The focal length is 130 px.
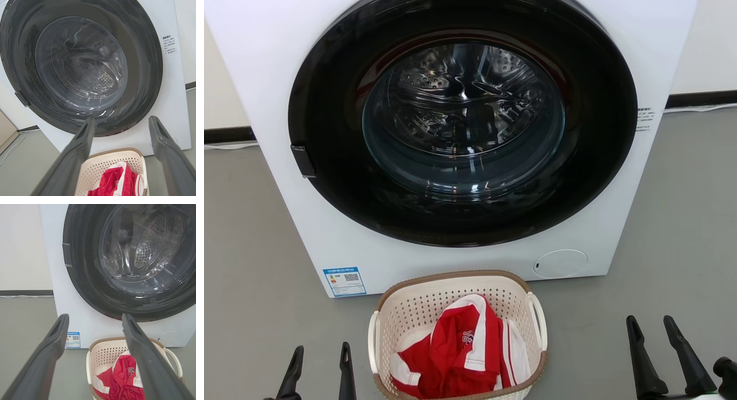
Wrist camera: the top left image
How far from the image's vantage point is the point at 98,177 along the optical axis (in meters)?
0.57

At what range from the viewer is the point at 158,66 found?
32.4 centimetres

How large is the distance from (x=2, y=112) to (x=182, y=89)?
1502 millimetres

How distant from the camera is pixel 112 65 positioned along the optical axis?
415 millimetres

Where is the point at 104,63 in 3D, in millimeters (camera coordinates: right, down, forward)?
(23, -111, 436)

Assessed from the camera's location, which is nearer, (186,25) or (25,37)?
(25,37)

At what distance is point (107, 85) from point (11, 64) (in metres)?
0.30

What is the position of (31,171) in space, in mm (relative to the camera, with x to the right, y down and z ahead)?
(-386, 435, 853)

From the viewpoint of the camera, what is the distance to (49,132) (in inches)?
23.58

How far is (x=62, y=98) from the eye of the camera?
0.52 m

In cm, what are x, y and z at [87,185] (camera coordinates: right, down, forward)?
(-4.2, 37.1, 57.9)

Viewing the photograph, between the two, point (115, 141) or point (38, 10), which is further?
point (115, 141)

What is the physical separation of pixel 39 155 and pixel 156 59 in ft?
3.12

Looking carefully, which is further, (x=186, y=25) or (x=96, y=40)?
(x=186, y=25)

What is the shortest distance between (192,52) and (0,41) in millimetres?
843

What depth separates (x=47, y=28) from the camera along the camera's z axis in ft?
1.28

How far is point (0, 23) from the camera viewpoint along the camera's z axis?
373 mm

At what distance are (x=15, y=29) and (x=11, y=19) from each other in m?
0.03

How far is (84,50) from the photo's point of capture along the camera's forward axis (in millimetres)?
431

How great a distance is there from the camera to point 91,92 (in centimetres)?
49.7

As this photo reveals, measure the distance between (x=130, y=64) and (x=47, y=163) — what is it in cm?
79.3
